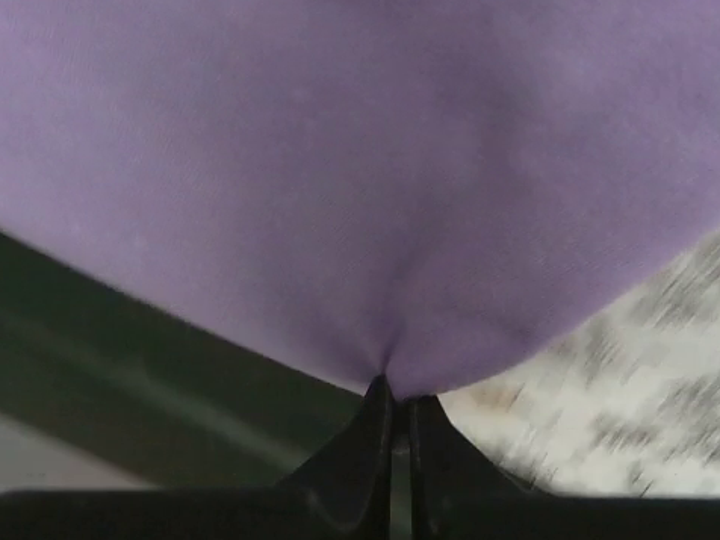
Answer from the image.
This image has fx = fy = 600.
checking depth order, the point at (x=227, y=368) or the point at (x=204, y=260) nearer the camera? The point at (x=204, y=260).
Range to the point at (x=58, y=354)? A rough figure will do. 20 cm.
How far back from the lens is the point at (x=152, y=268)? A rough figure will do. 15 cm.
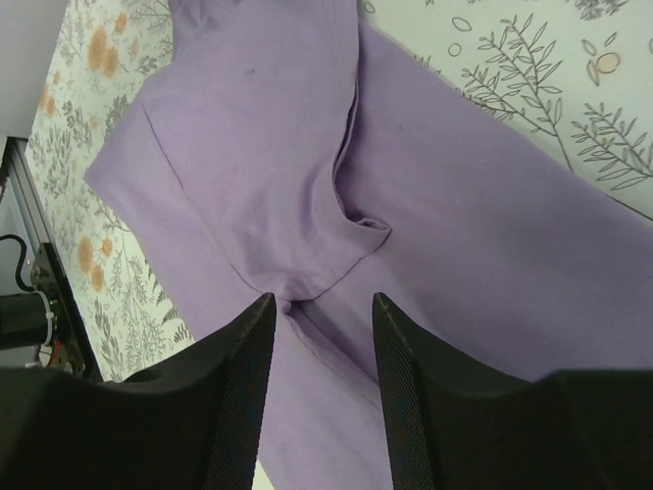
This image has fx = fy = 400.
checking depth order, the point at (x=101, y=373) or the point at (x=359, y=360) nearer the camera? The point at (x=359, y=360).
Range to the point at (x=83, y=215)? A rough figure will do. 44 cm.
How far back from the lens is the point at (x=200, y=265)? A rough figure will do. 30 cm.
